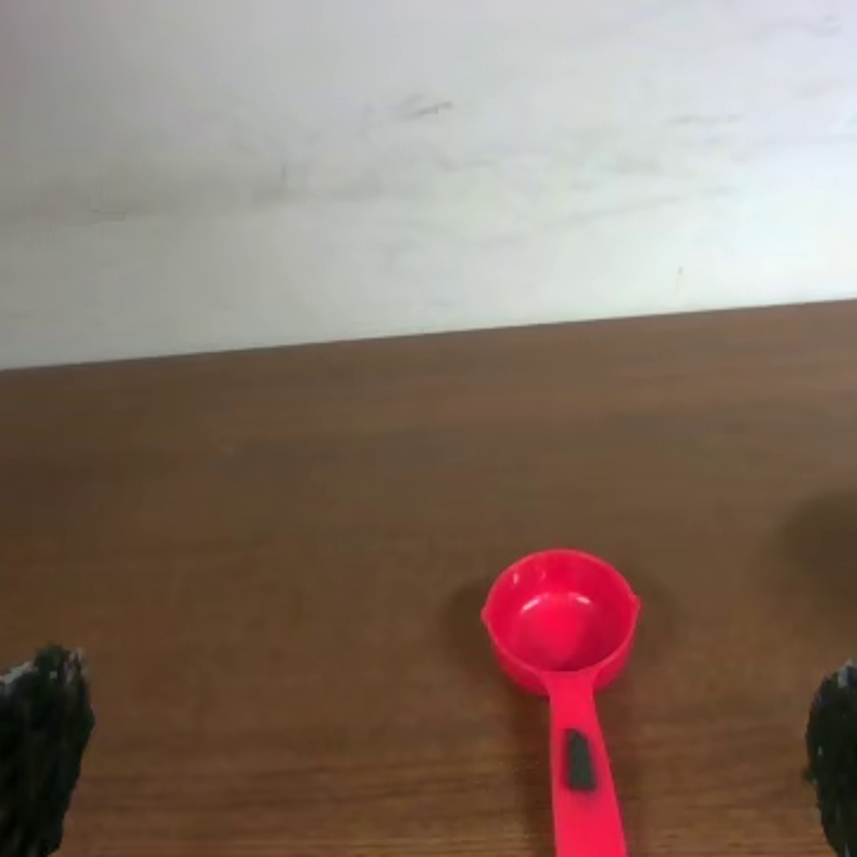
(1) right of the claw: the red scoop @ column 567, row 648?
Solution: Yes.
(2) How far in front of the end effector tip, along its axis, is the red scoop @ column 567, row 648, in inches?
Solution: The red scoop @ column 567, row 648 is 6.8 in ahead.
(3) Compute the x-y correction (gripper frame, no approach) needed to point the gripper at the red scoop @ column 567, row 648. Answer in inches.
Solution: Move 1.7 in to the right and 5.7 in down.
